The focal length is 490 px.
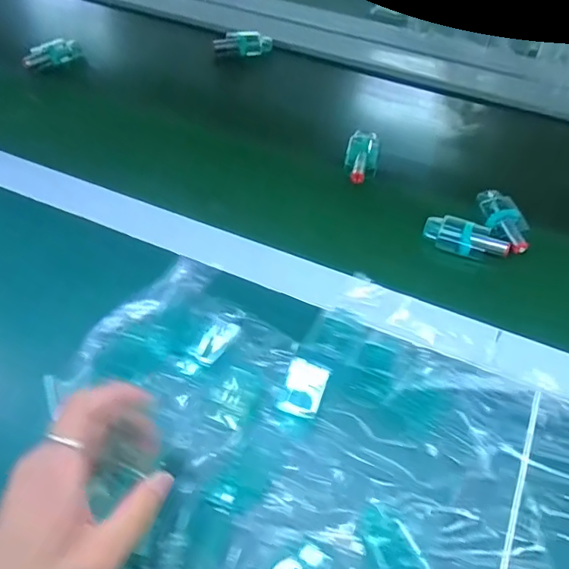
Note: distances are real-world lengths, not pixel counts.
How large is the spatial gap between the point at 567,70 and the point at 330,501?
54.7 centimetres

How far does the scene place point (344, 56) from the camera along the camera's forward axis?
0.741 m

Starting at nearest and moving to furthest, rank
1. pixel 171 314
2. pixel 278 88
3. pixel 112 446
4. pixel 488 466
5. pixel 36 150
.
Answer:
1. pixel 112 446
2. pixel 488 466
3. pixel 171 314
4. pixel 36 150
5. pixel 278 88

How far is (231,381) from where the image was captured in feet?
1.292

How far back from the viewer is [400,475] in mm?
361

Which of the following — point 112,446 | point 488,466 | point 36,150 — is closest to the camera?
point 112,446

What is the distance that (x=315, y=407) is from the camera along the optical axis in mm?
384

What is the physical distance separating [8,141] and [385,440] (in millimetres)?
574

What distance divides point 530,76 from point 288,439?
20.88 inches

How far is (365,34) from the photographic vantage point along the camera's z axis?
70.8 cm

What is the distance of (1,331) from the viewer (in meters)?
1.199

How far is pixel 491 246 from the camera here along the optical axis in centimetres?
46.9

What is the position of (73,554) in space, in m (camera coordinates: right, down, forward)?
(-0.112, 0.144, 0.264)

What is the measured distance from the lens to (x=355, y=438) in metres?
0.376

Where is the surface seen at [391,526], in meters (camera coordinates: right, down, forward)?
(0.074, 0.167, 0.342)

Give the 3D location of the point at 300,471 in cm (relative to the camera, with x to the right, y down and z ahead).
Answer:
(1.2, 13.7, 36.3)

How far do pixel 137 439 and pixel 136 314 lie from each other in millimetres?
133

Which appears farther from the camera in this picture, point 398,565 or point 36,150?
point 36,150

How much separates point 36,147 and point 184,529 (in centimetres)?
52.2

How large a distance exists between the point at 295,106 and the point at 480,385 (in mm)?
757

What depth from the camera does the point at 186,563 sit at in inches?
13.08

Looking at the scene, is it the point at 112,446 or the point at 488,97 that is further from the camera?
the point at 488,97

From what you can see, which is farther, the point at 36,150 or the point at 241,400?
the point at 36,150
